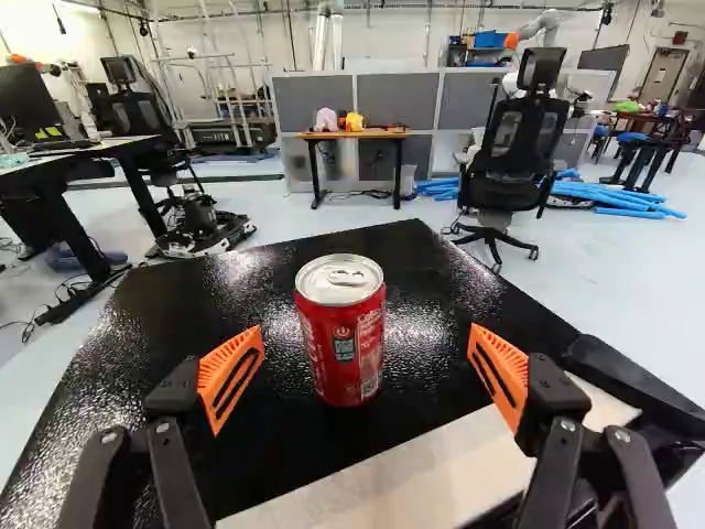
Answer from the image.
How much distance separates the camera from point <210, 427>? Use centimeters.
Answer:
~12.3 cm
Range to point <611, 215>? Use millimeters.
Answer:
~2497 mm
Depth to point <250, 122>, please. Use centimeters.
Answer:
~473.6 cm
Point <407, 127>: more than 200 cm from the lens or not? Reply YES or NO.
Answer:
YES
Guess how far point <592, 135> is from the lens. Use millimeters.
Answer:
~2792 mm
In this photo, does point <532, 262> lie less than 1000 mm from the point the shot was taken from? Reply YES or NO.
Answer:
NO
